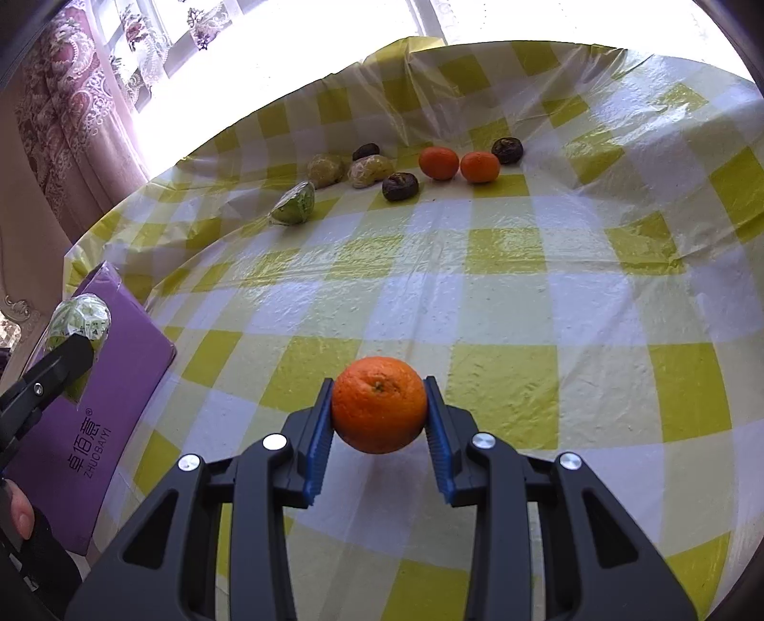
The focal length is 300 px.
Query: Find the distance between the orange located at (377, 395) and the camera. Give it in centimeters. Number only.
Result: 9.6
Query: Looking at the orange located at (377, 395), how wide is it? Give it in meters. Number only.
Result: 0.034
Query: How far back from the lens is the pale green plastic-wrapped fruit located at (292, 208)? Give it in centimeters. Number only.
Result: 31.4
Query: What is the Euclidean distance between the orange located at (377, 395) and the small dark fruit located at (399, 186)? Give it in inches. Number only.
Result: 9.9
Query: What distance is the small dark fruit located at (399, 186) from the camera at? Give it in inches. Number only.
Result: 11.4
